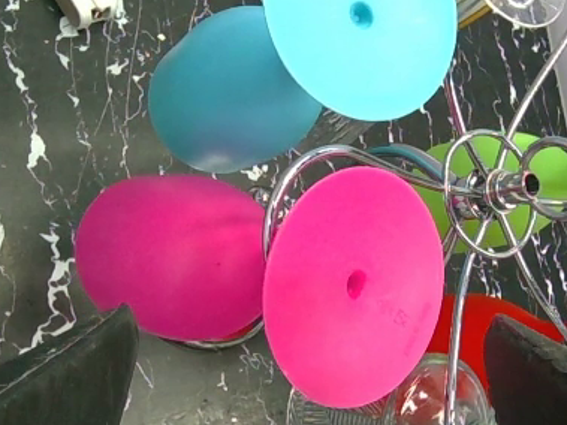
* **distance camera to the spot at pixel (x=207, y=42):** 27.0 cm
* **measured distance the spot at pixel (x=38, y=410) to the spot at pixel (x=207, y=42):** 20.4 cm
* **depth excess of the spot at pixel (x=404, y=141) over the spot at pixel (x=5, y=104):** 20.7 cm
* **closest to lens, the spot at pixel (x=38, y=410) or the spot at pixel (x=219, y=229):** the spot at pixel (x=38, y=410)
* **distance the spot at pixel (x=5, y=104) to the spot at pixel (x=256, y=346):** 28.6 cm
